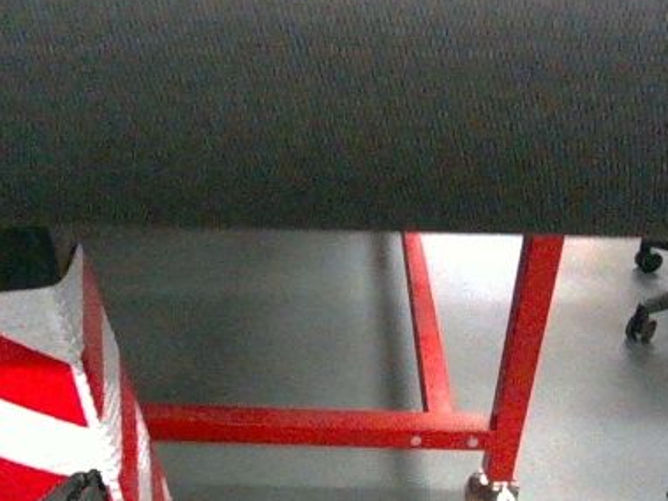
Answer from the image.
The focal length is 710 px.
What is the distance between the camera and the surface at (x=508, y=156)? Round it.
17 cm, roughly.

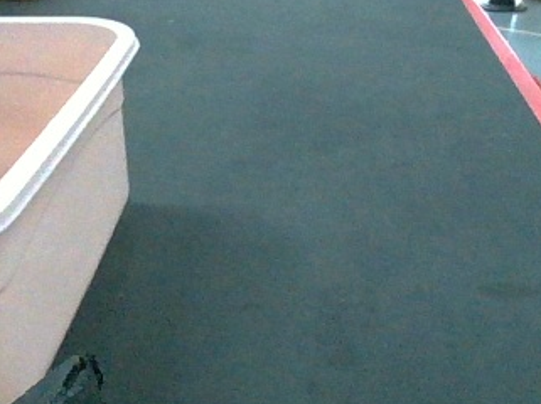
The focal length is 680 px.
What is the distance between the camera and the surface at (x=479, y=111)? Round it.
77 cm, roughly.

